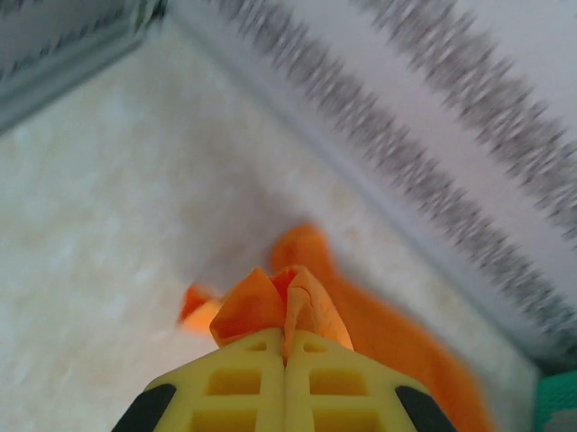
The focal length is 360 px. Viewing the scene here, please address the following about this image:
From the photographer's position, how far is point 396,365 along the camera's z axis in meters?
0.459

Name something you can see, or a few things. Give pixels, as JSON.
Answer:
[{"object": "shorts", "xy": [270, 301]}]

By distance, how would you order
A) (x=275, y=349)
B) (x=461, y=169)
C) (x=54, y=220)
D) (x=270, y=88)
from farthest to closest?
(x=270, y=88) > (x=461, y=169) > (x=54, y=220) > (x=275, y=349)

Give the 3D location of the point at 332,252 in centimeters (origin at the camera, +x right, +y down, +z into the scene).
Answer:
(6.6, 4.4, 47.2)

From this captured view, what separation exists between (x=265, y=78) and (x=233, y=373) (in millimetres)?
482

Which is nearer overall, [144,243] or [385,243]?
[144,243]

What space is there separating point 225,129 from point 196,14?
6.69 inches

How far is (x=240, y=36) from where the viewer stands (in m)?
0.468

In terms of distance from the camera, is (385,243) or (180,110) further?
(385,243)

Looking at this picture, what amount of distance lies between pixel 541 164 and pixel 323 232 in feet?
0.872

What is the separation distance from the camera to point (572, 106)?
348 mm

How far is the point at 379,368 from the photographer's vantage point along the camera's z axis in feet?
0.233

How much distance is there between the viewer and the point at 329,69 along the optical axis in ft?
1.455

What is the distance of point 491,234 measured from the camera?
50.5 cm

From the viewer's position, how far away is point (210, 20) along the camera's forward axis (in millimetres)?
471

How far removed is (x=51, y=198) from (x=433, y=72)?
0.412 meters

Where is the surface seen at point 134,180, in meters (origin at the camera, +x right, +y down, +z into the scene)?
(-0.156, -0.041, 0.372)

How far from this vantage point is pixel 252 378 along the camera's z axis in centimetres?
7.2
